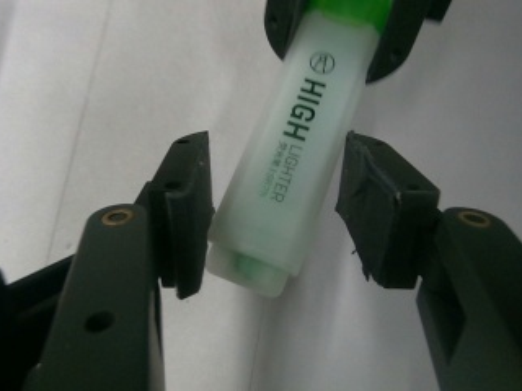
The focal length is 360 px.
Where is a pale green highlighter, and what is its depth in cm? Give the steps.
Position in the image: (266, 215)
Edges: (261, 120), (338, 152)
Apparent size = sqrt((338 - 261)^2 + (152 - 120)^2) = 83 px
Real size ≈ 2.3 cm
Distance = focal length * real size / apparent size = 360 * 2.3 / 83 = 10.0 cm
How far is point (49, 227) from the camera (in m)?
0.148
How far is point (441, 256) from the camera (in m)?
0.074
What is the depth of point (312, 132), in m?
0.095
